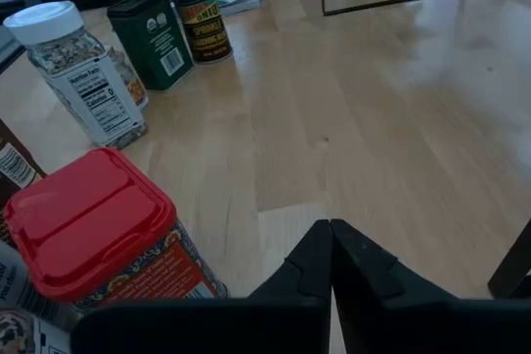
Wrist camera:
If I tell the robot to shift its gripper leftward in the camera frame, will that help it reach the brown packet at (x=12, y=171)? yes
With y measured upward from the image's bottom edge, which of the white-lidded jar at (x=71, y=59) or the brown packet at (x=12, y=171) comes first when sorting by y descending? the white-lidded jar
